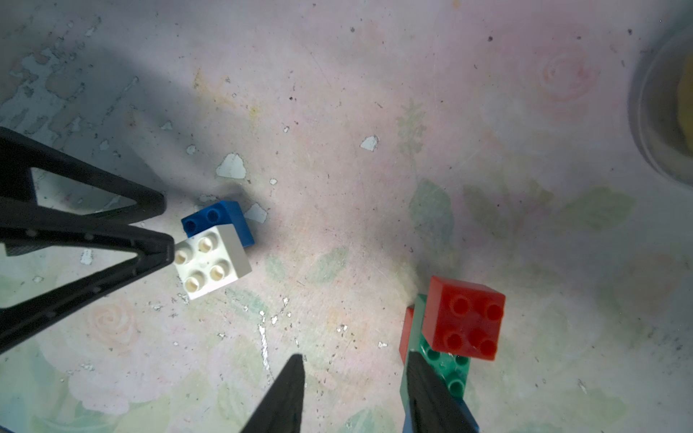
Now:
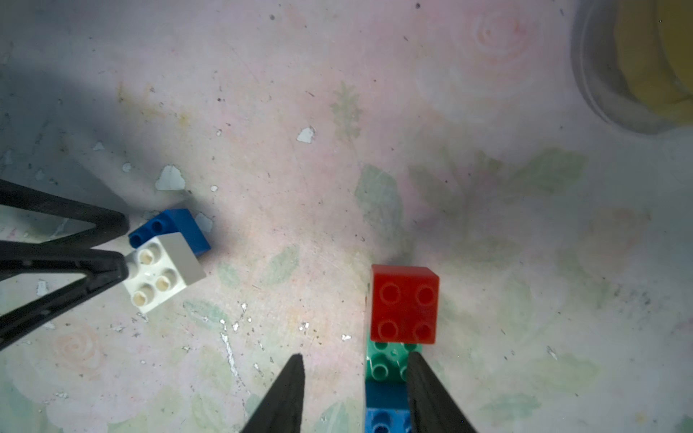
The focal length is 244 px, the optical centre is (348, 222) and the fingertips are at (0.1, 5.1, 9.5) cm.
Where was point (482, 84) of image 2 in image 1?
[541, 119]
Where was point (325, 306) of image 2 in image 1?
[365, 310]
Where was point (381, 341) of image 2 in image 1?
[444, 352]
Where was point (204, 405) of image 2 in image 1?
[230, 395]
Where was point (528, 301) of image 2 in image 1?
[564, 332]
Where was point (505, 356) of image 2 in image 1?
[536, 383]
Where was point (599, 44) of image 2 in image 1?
[656, 97]
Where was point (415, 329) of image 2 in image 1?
[480, 344]
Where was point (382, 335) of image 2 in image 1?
[448, 346]
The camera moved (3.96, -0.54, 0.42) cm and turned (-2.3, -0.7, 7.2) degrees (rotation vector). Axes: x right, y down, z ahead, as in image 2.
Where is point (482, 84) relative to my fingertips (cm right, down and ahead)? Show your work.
In image 1: (541, 119)
Lens distortion: small
Without the rotation = (541, 119) rotated by (2.3, 0.7, -7.2) degrees = (534, 82)
Parallax in x = 534 - 482 = 52 px
Pixels from centre = 534 - 348 = 186 px
Depth = (focal length · move right - pixels from centre · move ahead) / parallax = (244 · 3.96 - 186 · 0.42) / 52 = (966.24 - 78.12) / 52 = 888.12 / 52 = 17.1 cm
Right of the camera ≈ 9.4 cm
Down from the camera ≈ -9.0 cm
Offset = (right, down, depth) - fingertips = (9.4, -9.0, 17.1) - (0.1, 5.1, 9.5) = (9.3, -14.1, 7.6) cm
If I closed now, would that point be between the fingertips? no
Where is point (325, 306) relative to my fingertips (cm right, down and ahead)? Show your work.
In image 1: (365, 310)
Lens distortion: small
Without the rotation = (365, 310) rotated by (2.3, 0.7, -7.2) degrees = (378, 296)
Parallax in x = 378 - 325 = 53 px
Pixels from centre = 378 - 348 = 30 px
Depth = (focal length · move right - pixels from centre · move ahead) / parallax = (244 · 3.96 - 30 · 0.42) / 53 = (966.24 - 12.6) / 53 = 953.64 / 53 = 18.0 cm
Right of the camera ≈ -1.7 cm
Down from the camera ≈ 5.8 cm
Offset = (right, down, depth) - fingertips = (-1.7, 5.8, 18.0) - (0.1, 5.1, 9.5) = (-1.8, 0.7, 8.5) cm
If I closed now, would that point be between the fingertips? no
